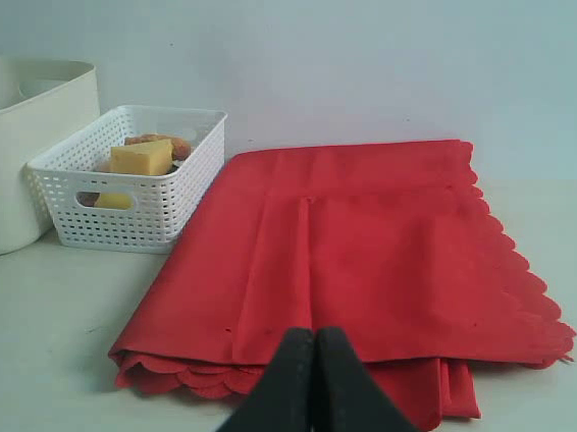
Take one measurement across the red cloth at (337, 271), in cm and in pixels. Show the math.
Real size ≈ 34.9 cm
Opposite edges: (173, 250), (553, 300)
Apparent size = √((553 - 173)² + (300 - 250)²) = 383 px
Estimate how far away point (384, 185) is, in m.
0.613
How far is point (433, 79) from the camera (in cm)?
62.1
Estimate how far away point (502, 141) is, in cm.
65.5
